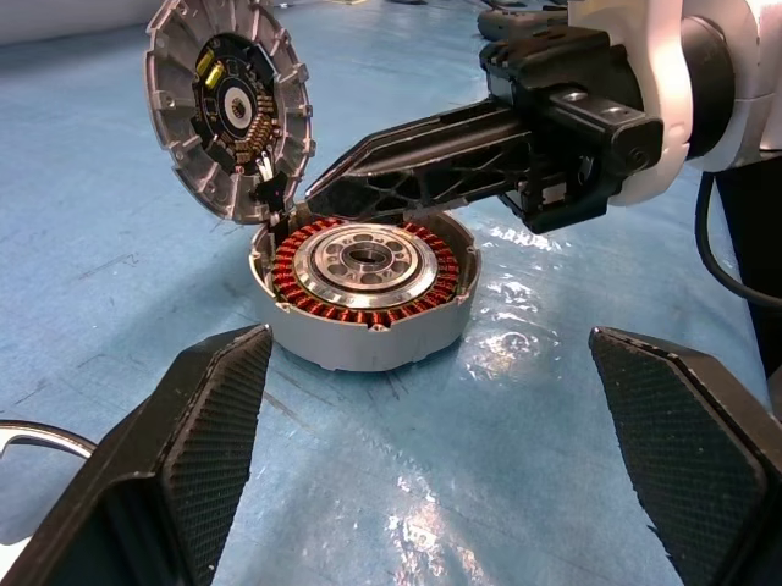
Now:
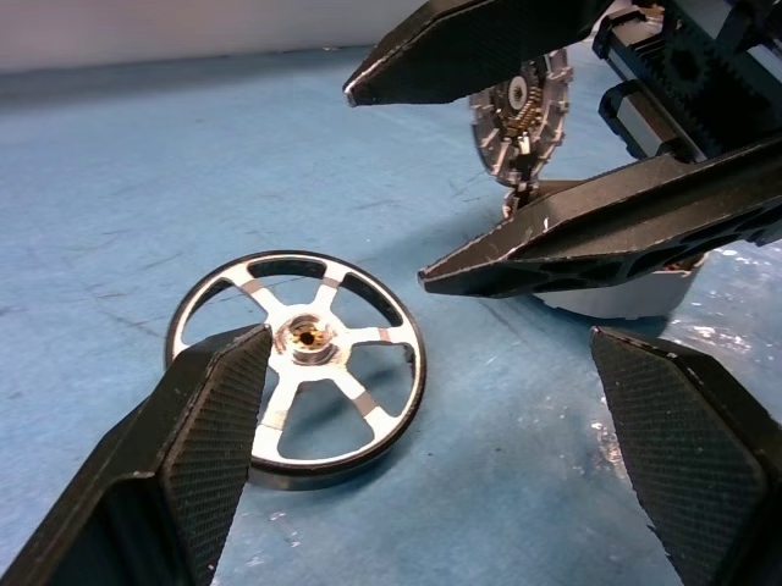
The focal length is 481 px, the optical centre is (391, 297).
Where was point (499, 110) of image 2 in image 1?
[215, 137]
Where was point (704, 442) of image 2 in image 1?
on the gripper
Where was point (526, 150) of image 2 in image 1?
[268, 175]
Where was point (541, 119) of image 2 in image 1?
[281, 131]
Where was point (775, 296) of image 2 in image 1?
[554, 277]
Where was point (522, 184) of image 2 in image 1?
[273, 217]
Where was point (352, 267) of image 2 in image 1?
[21, 426]
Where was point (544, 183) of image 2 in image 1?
[303, 206]
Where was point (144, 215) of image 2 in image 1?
out of view
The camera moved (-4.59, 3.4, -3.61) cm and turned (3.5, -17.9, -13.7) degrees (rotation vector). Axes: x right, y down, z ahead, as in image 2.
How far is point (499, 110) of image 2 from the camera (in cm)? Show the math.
Same point in image 1: (215, 137)
Lens distortion: small
Corrected for the turn = (215, 137) rotated by (-3.5, 17.9, 13.7) degrees = (409, 159)
Shift in x = 409 − 499 = -90 px
Pixels from centre = 409 − 391 = 18 px
Depth = (focal length × move right − pixels from centre × move ahead) / shift = (481 × (-4.59) − 18 × (-3.61)) / (-90) = (-2207.79 − (-64.98)) / (-90) = -2142.81 / (-90) = 23.8 cm
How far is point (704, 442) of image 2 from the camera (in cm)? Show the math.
Same point in image 1: it moves with the camera, so can't triangulate
Estimated depth ≈ 6.9 cm
